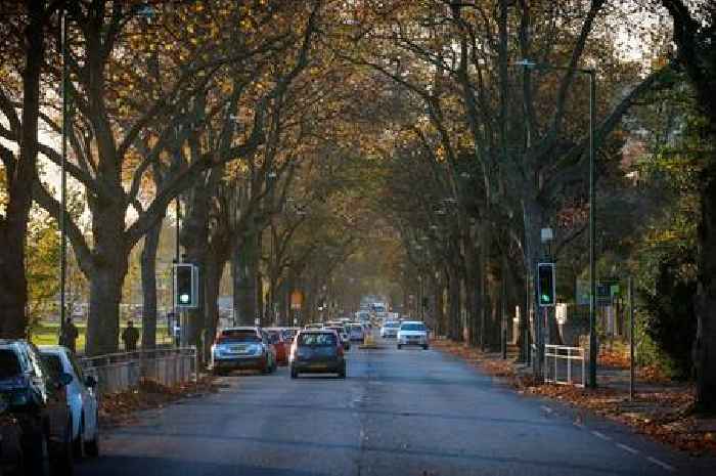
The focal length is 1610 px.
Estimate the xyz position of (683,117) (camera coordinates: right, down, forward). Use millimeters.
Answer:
(6856, -2540, 33969)

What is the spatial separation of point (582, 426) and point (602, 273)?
161ft

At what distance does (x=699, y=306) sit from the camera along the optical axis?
28.4 meters

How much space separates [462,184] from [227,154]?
25228 mm

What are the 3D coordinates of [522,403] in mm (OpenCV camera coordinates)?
(3684, 3718, 36219)

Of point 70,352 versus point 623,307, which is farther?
point 623,307

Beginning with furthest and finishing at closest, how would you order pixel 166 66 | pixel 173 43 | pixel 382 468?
pixel 166 66
pixel 173 43
pixel 382 468

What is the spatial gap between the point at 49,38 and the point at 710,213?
15.5m

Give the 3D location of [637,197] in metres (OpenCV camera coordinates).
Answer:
(13.02, -1.90, 75.12)

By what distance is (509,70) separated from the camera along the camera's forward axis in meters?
51.5

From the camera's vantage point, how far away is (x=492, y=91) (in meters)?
53.0

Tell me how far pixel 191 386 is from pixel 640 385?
12.3m

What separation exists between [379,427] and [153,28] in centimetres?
1045

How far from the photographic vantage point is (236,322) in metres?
72.9

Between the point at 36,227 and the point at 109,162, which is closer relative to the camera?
the point at 109,162

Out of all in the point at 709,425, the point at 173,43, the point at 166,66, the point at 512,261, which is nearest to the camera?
the point at 709,425

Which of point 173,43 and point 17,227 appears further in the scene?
point 173,43

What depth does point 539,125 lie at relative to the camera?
192 feet

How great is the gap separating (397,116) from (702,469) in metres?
38.6

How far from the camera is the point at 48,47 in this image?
36062mm

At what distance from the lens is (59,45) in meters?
35.2

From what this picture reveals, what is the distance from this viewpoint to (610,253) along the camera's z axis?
260ft

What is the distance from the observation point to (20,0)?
91.1ft
